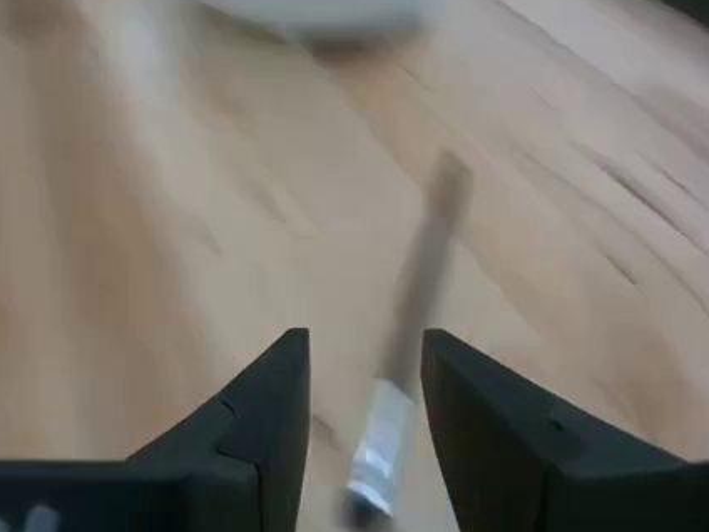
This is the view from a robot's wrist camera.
Is the gripper going to be short of the silvery ferrule located at (382,435) even after moving 2in in the direction it points? Yes or no?
No.

Hey, is the hand aimed at the silvery ferrule located at (382,435) to within about 1in? Yes or no?
No.

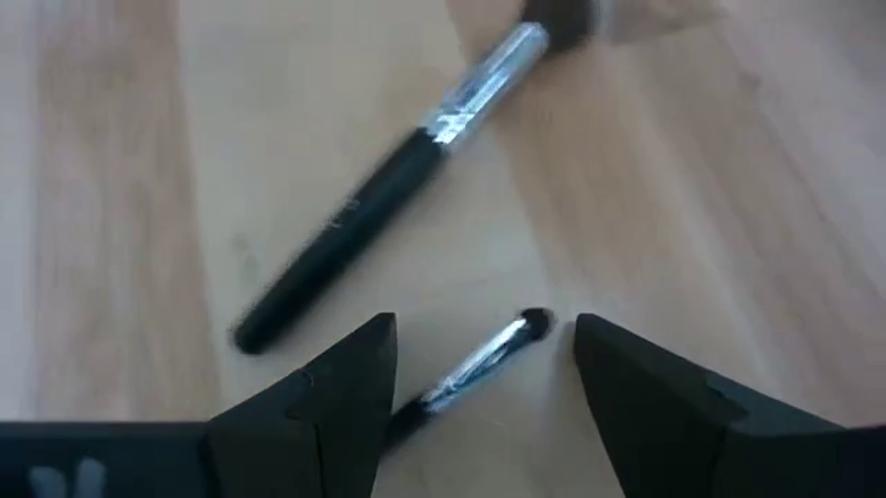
Is the gripper going to be short of the thicker dark brush located at (388,180) even after moving 1.3in in the direction it points? Yes or no?
No.

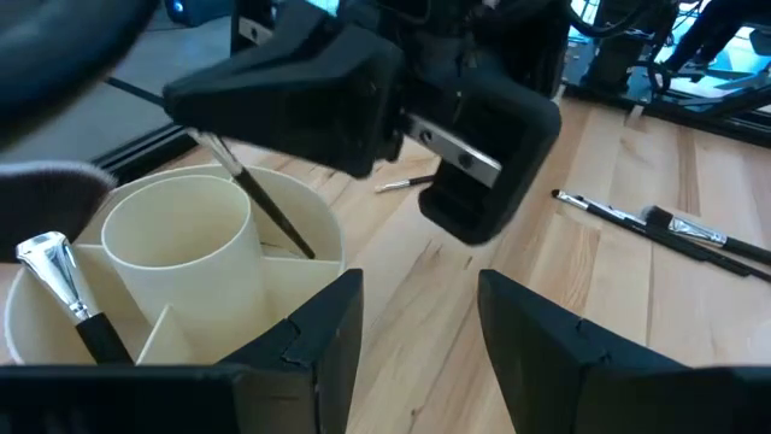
Is the gripper going to be short of the silvery ferrule located at (54,263) even after moving 1.5in in the direction it points? Yes or no?
Yes.

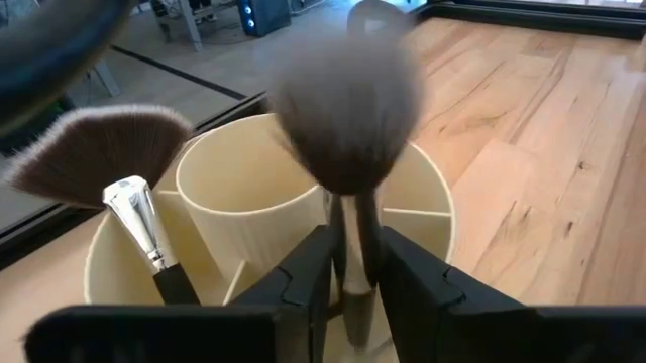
Is the gripper going to be short of the fan brush located at (119,173) even after moving 1in in the direction it points? Yes or no?
Yes.

